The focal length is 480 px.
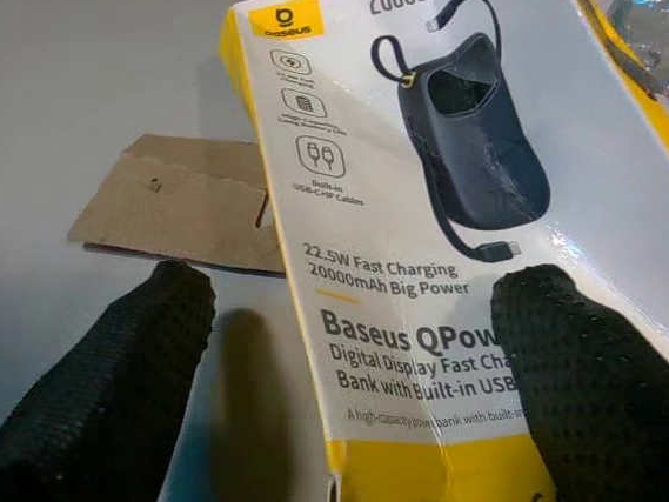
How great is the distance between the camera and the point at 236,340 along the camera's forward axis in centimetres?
11.4

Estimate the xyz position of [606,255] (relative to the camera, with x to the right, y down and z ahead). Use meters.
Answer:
(0.062, 0.001, 0.110)

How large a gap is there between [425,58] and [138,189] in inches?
3.68

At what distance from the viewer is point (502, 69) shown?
0.134 meters

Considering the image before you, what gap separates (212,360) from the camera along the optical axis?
110mm

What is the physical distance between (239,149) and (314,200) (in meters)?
0.050

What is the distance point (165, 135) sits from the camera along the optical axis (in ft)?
0.486

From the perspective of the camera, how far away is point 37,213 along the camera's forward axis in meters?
0.128

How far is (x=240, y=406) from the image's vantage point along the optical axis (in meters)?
0.102

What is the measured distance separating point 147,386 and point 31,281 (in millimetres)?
66

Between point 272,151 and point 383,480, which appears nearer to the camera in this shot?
point 383,480

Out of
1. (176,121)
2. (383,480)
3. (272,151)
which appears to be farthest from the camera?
(176,121)

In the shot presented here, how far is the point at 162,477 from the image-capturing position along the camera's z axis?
0.238 ft

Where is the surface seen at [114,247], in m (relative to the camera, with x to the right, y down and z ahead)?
(-0.057, -0.001, 0.122)

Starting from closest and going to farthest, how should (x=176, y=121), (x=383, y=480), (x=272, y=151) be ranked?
(x=383, y=480), (x=272, y=151), (x=176, y=121)

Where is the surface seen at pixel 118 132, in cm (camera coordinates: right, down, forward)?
(-6.8, -3.8, 14.8)

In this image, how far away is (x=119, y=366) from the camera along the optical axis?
0.063 metres

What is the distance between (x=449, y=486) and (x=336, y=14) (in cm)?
13.3

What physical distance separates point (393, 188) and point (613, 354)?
0.065m

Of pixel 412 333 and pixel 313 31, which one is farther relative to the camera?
pixel 313 31

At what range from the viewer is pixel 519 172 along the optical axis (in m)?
0.125

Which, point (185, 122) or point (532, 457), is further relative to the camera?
point (185, 122)
